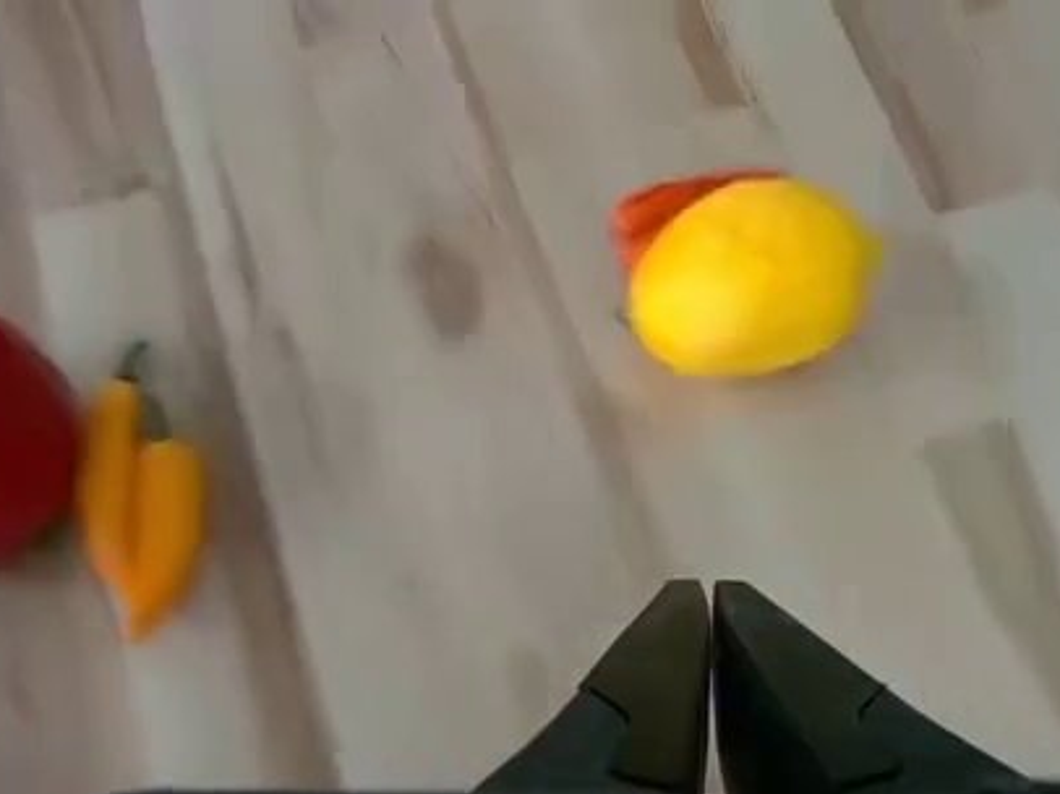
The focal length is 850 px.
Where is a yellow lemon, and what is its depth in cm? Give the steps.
Pixel: (750, 278)
Edge pixels: (633, 276), (870, 276)
Span in pixels = 870 - 633 = 237 px
Real span ~ 6.2 cm
Depth = focal length * real span / span in pixels = 850 * 6.2 / 237 = 22.2 cm
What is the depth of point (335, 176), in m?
0.256
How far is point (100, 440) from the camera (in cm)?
21.5
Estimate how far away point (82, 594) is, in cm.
21.9
